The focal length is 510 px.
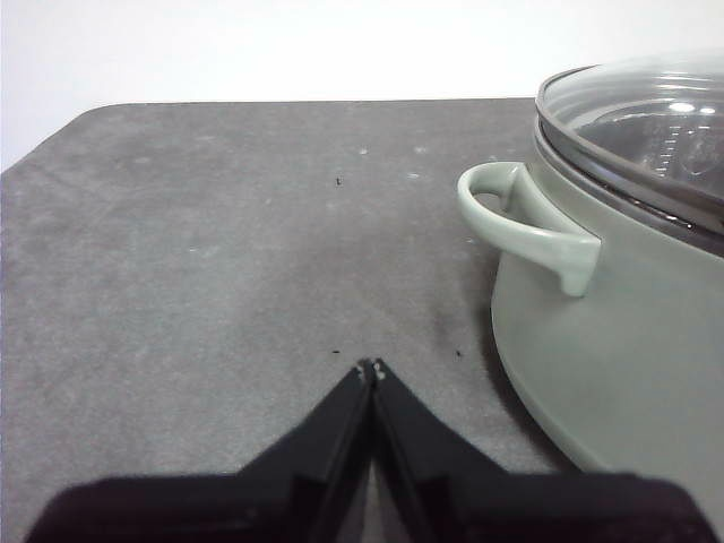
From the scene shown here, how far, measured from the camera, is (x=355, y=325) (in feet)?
1.083

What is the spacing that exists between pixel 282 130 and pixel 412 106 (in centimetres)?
19.4

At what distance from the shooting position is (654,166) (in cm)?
29.8

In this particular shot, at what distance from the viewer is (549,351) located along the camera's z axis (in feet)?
0.730

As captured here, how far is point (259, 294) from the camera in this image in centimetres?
35.7

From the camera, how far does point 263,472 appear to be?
78 mm

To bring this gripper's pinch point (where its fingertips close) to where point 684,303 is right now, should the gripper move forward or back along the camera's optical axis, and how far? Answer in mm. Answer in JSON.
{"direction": "forward", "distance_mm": 29}

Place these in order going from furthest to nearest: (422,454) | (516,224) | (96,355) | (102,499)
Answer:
(96,355)
(516,224)
(422,454)
(102,499)

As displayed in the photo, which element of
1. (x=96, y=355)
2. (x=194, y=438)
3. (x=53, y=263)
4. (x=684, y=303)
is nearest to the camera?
(x=684, y=303)

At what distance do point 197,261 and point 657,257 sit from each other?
31.7 centimetres

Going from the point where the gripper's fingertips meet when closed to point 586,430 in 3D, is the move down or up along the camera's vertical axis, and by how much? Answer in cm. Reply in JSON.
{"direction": "down", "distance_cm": 3.8}

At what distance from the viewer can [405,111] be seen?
703 millimetres

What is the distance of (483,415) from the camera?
0.883ft

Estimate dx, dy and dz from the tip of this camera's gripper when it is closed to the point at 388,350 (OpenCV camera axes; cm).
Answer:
(1.1, 2.0, 17.8)

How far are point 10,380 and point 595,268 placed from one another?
308 millimetres

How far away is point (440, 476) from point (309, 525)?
0.059 feet

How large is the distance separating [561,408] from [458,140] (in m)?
0.440

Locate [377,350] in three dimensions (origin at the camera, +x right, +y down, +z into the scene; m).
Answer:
(0.004, 0.047, 0.311)

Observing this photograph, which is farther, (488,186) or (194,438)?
(194,438)

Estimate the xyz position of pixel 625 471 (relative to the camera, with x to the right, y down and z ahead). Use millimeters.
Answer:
(98, 77, 199)

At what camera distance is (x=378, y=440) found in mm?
109

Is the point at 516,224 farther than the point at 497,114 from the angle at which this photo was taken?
No

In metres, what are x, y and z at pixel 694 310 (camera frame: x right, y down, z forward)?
(0.100, 0.012, 0.160)

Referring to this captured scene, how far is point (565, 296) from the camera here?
0.677 feet

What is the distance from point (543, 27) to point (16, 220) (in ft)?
2.217

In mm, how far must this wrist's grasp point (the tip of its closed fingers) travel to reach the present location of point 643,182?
107

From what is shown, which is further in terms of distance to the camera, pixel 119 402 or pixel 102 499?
pixel 119 402
